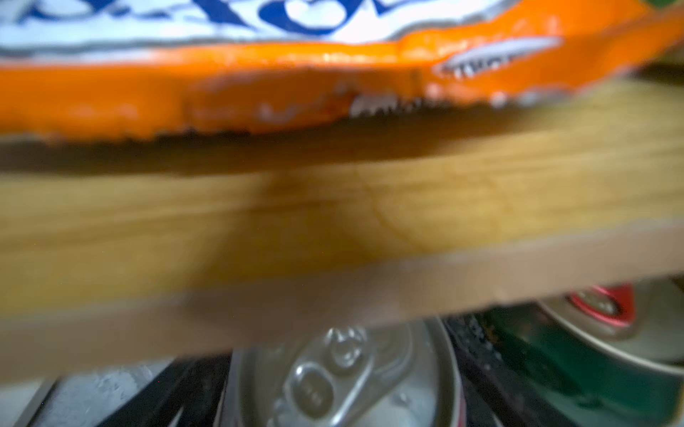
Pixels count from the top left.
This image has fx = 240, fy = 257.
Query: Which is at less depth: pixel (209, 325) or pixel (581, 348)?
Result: Pixel (209, 325)
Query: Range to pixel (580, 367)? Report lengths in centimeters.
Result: 6.4 centimeters
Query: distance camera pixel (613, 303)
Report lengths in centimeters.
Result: 6.9 centimeters
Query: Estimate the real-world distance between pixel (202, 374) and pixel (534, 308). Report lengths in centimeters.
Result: 10.6 centimeters
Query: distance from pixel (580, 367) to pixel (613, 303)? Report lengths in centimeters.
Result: 2.1 centimeters
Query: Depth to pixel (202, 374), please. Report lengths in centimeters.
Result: 7.9 centimeters
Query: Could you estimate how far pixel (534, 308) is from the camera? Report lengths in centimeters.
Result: 7.1 centimeters
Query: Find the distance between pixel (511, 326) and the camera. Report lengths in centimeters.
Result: 7.5 centimeters
